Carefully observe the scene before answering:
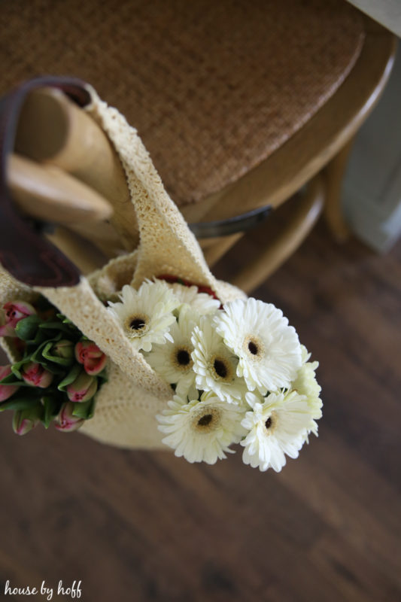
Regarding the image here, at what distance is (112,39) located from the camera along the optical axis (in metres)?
0.58

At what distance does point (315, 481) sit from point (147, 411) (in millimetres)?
578

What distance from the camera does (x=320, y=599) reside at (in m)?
0.85

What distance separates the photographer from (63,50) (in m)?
0.58

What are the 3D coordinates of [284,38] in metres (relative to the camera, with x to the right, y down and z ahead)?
(0.11, -0.34, 0.58)

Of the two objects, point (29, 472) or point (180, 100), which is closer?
point (180, 100)

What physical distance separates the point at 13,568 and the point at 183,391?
75cm

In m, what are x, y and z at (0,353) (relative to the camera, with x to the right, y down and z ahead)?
(-0.44, 0.12, 0.99)

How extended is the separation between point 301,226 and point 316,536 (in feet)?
2.00

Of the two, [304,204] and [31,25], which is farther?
[304,204]

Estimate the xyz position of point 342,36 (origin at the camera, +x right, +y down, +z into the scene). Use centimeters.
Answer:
(18, -34, 57)

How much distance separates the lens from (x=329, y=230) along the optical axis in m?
1.09

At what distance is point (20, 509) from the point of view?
91 centimetres

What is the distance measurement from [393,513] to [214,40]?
0.90 metres

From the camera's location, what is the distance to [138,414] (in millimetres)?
500

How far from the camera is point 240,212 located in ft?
1.76

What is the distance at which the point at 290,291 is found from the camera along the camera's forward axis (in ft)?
3.41

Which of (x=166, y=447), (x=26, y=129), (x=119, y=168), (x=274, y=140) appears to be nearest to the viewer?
(x=26, y=129)

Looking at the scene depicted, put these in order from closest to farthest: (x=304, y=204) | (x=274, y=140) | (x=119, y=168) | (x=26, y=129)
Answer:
1. (x=26, y=129)
2. (x=119, y=168)
3. (x=274, y=140)
4. (x=304, y=204)

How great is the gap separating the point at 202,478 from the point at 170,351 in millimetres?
618

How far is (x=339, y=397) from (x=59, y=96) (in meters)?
0.87

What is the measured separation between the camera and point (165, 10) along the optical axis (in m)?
0.60

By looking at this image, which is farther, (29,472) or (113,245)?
(29,472)
